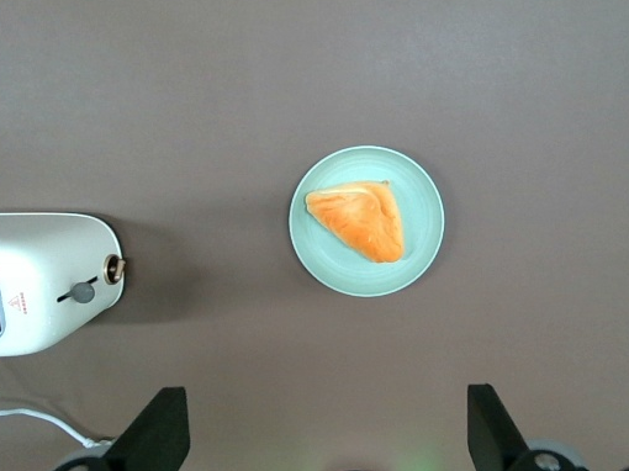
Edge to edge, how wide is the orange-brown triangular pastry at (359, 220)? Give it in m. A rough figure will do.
The width of the orange-brown triangular pastry at (359, 220) is 0.10 m.

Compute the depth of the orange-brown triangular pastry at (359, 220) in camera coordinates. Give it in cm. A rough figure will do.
In this image, the depth of the orange-brown triangular pastry at (359, 220) is roughly 58 cm.

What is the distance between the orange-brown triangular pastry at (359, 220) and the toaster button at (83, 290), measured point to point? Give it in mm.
The direct distance between the orange-brown triangular pastry at (359, 220) and the toaster button at (83, 290) works out to 320 mm.

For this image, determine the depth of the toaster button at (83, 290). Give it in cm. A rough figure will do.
Measured from the camera, the toaster button at (83, 290) is 52 cm away.

